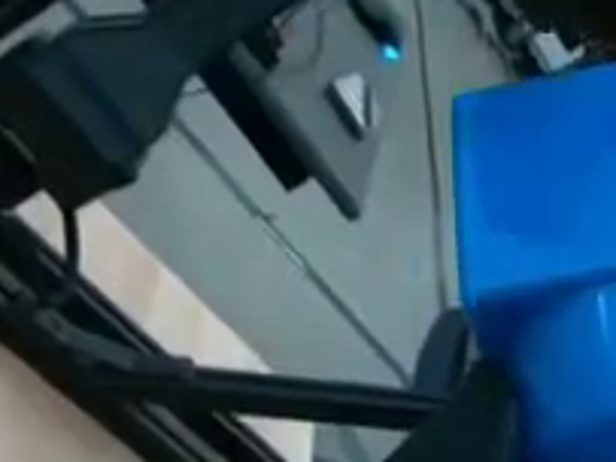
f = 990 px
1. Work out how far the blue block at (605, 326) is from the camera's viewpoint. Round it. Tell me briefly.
The blue block at (605, 326) is at a depth of 0.1m.
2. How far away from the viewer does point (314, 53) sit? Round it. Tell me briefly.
Judging by eye, point (314, 53) is 1.1m from the camera.
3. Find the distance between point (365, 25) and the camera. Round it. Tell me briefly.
The photo places point (365, 25) at a depth of 1.4m.
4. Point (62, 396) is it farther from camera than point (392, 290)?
no
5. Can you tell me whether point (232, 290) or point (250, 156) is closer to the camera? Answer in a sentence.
Measured from the camera, the closer of point (232, 290) and point (250, 156) is point (232, 290).
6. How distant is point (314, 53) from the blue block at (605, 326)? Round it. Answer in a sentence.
Between the blue block at (605, 326) and point (314, 53), the distance is 1.1m.
